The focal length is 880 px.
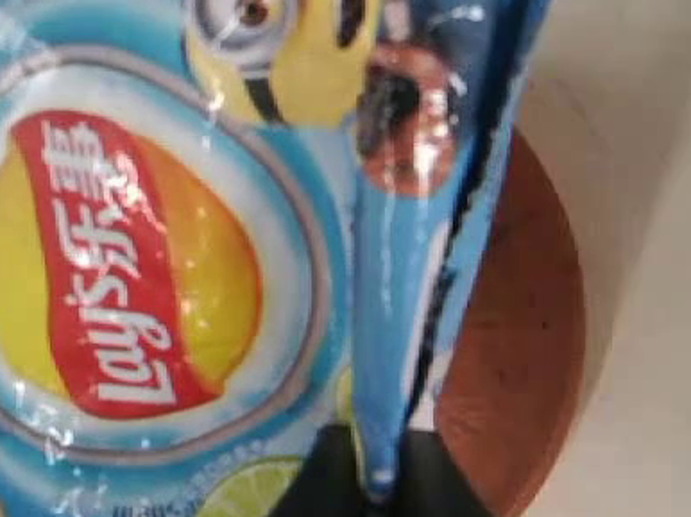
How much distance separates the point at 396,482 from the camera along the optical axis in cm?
10.1

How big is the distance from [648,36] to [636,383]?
0.07 meters

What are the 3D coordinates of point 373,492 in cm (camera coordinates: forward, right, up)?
(10.3, 0.3, -2.7)

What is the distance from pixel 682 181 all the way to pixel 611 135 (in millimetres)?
18

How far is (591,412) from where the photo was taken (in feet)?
0.66

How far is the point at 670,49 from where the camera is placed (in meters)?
0.19

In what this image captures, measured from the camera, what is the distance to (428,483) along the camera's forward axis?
0.322 ft

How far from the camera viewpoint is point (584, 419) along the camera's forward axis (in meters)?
0.20

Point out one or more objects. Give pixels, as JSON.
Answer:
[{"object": "plate", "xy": [521, 344]}, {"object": "bag", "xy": [124, 237]}]

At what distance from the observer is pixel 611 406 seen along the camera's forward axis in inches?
7.79

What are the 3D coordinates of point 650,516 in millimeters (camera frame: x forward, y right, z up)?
(199, 69, -58)

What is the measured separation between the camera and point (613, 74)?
189 millimetres

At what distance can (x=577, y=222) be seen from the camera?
0.641ft
